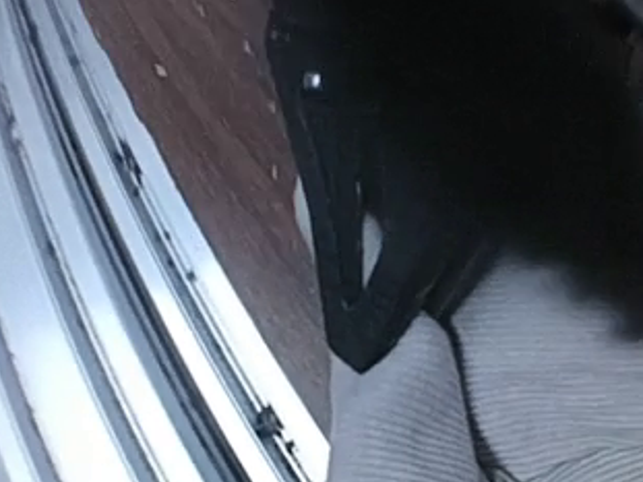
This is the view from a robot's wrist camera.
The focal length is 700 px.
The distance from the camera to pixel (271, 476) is 19.3cm.
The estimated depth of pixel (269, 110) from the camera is 21.8cm.
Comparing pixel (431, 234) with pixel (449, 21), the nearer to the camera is pixel (449, 21).
